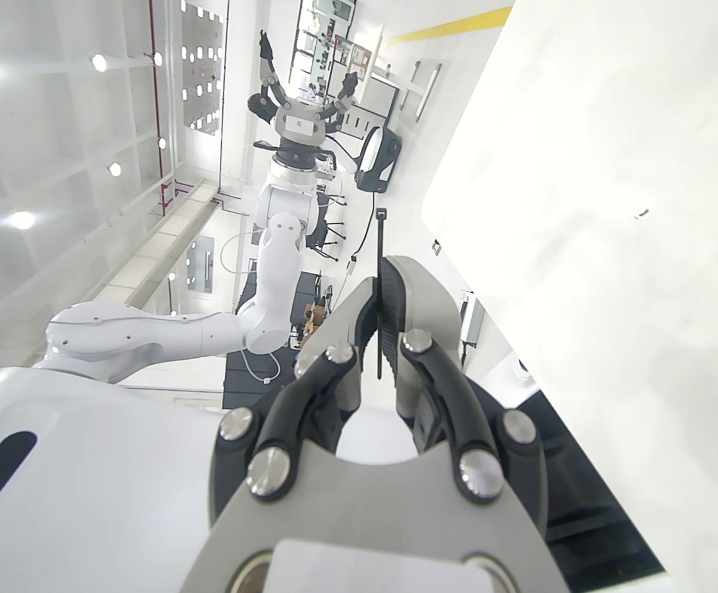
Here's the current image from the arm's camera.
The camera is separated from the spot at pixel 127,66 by 5.172 m.
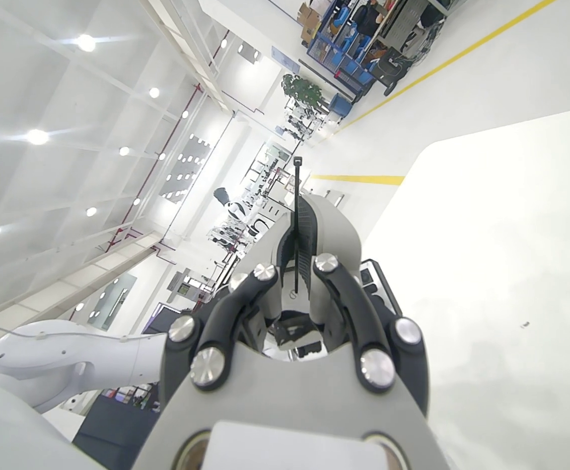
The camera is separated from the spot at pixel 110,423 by 3.583 m.
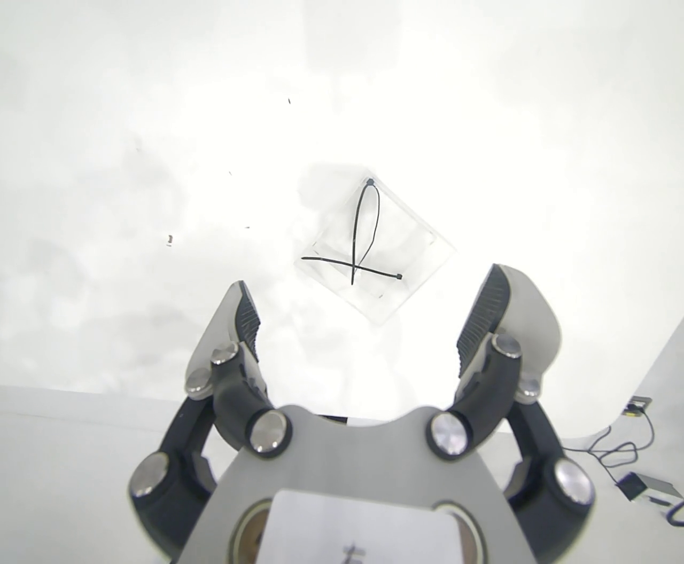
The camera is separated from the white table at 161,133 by 0.195 m.
